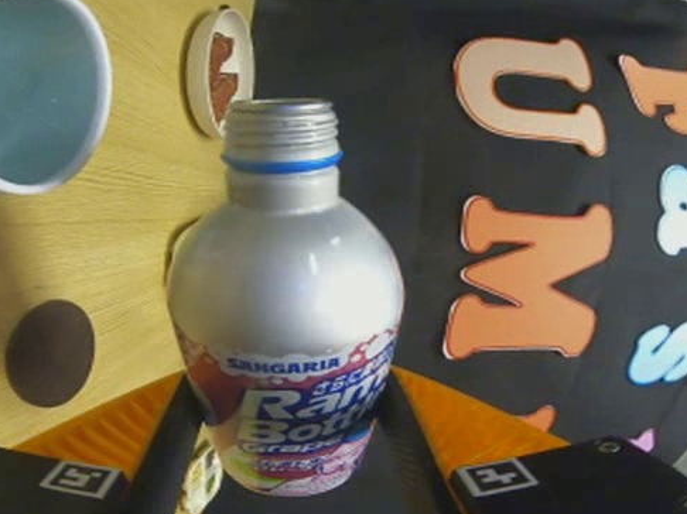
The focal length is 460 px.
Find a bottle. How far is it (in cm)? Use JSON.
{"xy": [287, 283], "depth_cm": 10.1}
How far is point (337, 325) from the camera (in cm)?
10.2
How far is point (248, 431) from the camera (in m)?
0.12
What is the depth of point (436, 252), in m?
0.74
